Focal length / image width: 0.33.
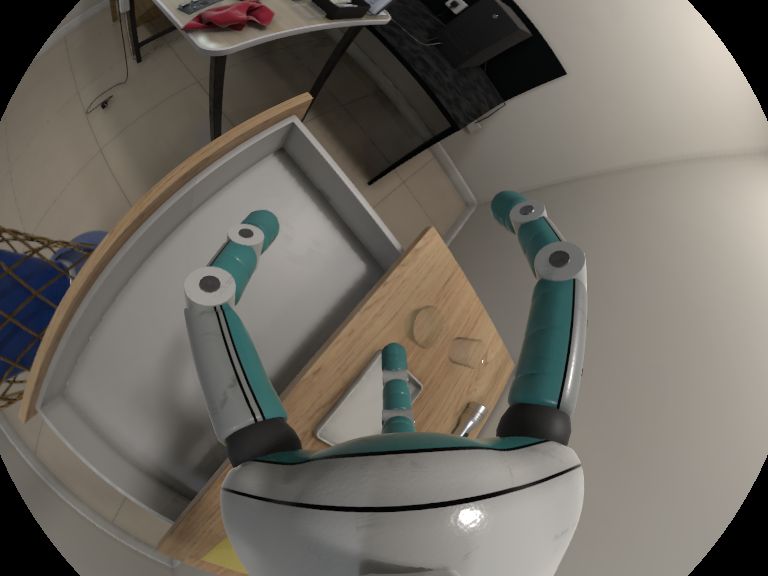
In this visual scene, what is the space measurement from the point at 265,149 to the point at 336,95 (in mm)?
1189

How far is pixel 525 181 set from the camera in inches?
50.25

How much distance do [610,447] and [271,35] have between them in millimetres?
1070

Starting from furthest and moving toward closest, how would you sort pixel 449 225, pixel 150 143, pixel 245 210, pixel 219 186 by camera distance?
pixel 449 225
pixel 150 143
pixel 245 210
pixel 219 186

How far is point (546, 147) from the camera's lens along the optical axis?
40.46 inches

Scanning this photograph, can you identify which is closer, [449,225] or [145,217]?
[145,217]

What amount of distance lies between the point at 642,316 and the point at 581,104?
3.458ft

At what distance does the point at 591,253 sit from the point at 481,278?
1.539 feet

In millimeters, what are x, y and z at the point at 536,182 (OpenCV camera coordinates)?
(913, -632, 1229)

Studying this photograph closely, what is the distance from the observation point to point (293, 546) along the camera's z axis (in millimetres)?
19

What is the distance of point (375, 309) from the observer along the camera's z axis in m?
0.364

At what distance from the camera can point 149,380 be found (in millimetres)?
283

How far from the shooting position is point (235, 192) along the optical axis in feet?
1.243

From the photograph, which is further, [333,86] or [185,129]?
[333,86]

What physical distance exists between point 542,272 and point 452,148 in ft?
5.543

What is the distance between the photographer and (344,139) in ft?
3.938

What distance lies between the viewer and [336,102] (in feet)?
3.828

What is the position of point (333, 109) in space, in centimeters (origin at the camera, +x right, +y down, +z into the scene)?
(-28.6, -101.0, 116.0)

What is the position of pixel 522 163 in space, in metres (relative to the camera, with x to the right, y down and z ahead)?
(0.813, -0.731, 1.203)

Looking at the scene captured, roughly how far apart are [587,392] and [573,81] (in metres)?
1.307

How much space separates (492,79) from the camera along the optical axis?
0.897m

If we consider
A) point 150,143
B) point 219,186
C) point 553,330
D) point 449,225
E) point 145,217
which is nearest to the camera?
point 553,330

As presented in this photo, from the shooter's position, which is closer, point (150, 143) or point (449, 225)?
point (150, 143)
